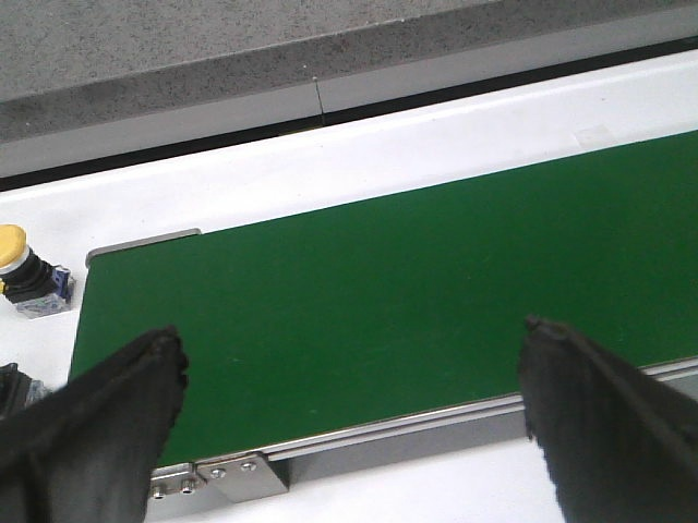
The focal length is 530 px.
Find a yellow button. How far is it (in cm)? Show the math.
Position in the image: (13, 236)
Edges: (13, 224), (13, 262)
Size in the image = 262 − 224 = 38 px
True size ≈ 2.8 cm
Depth = focal length × true size ÷ size in the image = 530 × 2.8 ÷ 38 = 39.1 cm
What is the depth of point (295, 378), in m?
0.288
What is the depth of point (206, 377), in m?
0.296
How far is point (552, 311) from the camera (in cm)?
29.2
